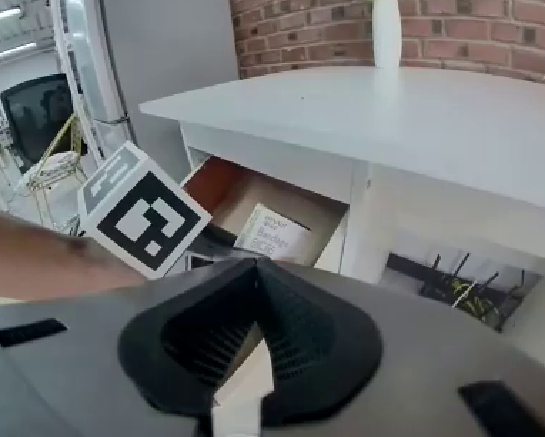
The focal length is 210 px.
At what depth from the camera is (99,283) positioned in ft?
0.477

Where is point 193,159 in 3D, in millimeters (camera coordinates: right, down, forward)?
(-150, -107, 381)

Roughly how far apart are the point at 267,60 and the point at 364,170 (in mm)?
806

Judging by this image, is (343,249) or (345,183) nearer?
(345,183)

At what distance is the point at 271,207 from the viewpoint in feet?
1.323

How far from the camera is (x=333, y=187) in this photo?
0.636 ft

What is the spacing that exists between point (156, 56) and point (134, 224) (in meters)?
0.655

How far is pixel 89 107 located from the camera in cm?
69.1

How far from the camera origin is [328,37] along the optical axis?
52.3cm

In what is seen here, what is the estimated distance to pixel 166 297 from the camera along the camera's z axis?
0.070m

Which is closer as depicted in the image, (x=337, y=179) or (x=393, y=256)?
(x=337, y=179)

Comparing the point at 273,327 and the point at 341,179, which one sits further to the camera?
the point at 341,179

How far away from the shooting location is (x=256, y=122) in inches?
4.95

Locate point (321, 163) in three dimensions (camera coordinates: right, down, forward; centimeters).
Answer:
(4.4, -4.7, 18.6)

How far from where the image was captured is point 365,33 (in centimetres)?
45.4

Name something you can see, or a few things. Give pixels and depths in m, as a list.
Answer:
- grey fridge (151,13): 0.398 m
- drawer (228,192): 0.465 m

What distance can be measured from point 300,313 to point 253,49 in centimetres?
96.3

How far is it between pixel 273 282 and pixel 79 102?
122.1 cm
